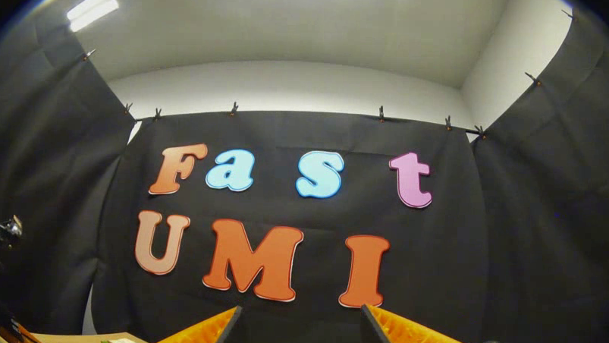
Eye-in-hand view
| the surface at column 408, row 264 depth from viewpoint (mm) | 701 |
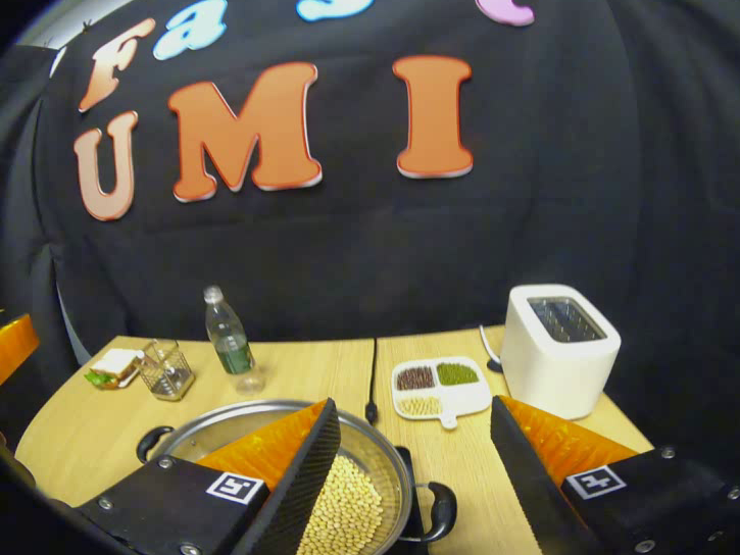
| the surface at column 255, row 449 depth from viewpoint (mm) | 101 |
